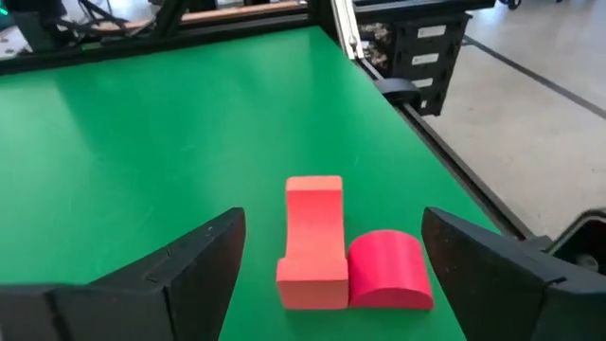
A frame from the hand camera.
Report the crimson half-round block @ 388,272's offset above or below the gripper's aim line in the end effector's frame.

down 30 millimeters

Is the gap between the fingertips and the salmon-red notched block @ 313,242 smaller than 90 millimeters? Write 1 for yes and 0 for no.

1

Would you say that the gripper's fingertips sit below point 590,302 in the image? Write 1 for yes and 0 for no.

0

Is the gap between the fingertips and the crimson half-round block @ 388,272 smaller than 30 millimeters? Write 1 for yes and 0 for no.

0

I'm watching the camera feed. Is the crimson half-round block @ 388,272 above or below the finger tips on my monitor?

below

